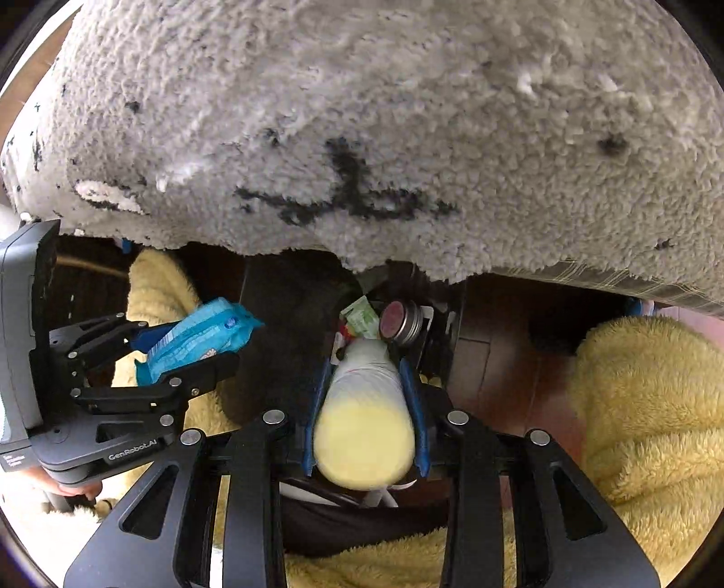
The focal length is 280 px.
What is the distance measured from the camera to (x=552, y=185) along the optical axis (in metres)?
0.065

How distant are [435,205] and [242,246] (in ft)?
0.469

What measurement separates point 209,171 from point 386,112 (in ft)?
0.272

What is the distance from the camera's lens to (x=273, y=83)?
0.055 m

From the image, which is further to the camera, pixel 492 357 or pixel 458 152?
pixel 492 357

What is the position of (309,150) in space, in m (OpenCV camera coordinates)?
(-0.017, -0.048, 0.081)

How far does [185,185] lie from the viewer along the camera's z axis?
110mm

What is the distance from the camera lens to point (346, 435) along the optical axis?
0.242ft

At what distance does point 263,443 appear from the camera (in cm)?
6.4

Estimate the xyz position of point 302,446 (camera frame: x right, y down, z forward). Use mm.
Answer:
(-16, 42, 69)

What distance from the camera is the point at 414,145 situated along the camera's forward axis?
0.070 metres

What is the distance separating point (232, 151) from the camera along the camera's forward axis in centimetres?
8.6

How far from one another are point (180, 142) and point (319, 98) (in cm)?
6.5

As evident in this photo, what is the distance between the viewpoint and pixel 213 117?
0.225 feet

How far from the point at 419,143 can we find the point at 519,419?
50.7 centimetres

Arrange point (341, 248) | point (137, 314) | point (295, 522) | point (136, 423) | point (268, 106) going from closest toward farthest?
point (268, 106) < point (136, 423) < point (341, 248) < point (295, 522) < point (137, 314)

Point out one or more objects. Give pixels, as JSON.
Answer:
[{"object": "green paper scrap", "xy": [362, 317]}, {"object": "red lid", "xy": [398, 319]}]

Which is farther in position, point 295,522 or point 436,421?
point 295,522
